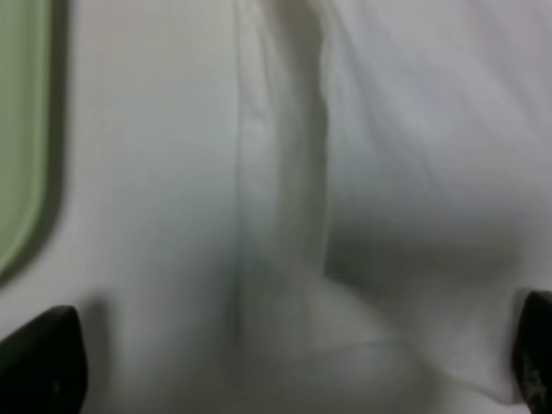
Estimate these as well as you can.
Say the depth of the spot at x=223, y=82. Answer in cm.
Roughly 16.7 centimeters.
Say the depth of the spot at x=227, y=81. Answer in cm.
Roughly 16.7 centimeters.
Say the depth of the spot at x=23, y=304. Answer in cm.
Roughly 14.7 centimeters.
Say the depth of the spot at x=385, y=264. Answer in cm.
Roughly 18.8 centimeters.
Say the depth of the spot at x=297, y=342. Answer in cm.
Roughly 17.6 centimeters.
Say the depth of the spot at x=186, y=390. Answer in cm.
Roughly 16.8 centimeters.
